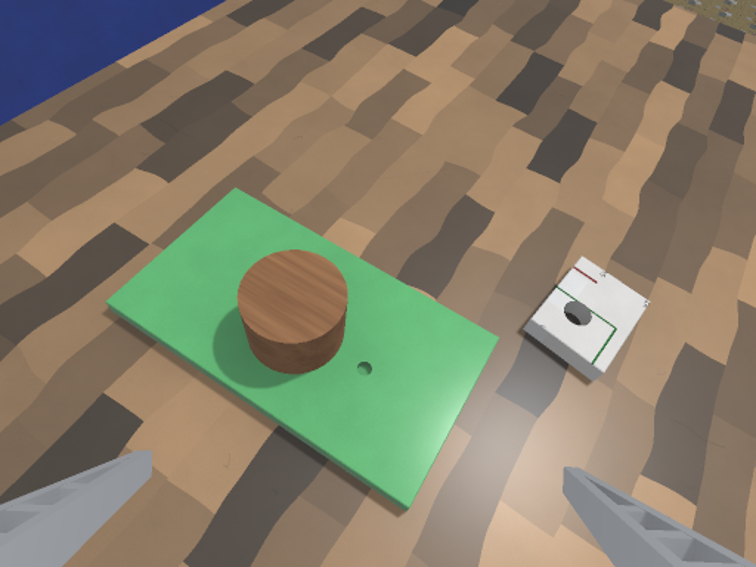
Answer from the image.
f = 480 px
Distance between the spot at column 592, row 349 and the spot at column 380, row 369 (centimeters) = 11.8
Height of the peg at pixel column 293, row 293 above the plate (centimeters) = 3.6
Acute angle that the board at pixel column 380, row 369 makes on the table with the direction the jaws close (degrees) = 29
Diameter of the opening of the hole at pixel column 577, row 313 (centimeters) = 1.6
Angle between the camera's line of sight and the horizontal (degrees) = 57
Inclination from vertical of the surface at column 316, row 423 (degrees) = 90
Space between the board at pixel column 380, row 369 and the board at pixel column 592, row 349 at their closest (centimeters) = 2.2
